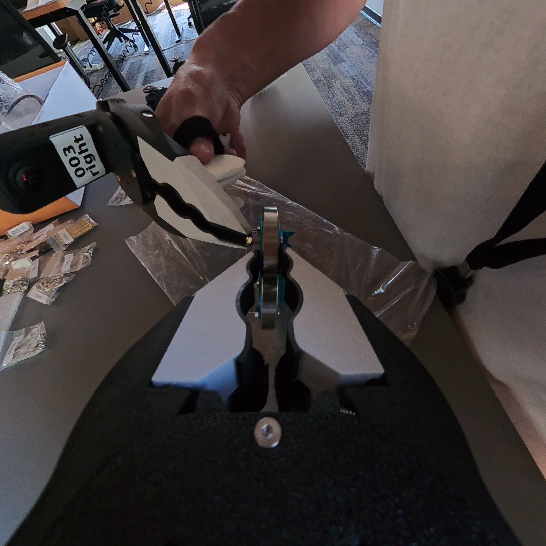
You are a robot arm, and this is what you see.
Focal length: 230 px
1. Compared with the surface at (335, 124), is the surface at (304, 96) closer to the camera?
no
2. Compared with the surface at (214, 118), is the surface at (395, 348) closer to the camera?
yes
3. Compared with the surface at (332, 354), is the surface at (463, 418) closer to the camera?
no
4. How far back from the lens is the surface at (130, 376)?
around 0.064 m
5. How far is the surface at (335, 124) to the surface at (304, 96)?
around 0.102 m
